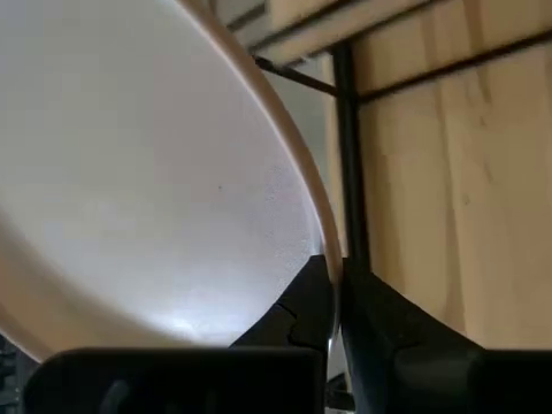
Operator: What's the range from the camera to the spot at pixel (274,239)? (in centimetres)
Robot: 11.9 cm
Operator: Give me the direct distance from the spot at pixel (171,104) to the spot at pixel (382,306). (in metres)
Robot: 0.082 m
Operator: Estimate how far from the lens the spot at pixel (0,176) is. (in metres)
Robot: 0.163 m
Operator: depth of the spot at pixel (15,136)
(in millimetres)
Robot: 150 mm
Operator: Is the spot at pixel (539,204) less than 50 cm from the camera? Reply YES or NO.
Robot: YES
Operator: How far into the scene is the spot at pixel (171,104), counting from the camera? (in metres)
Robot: 0.112 m
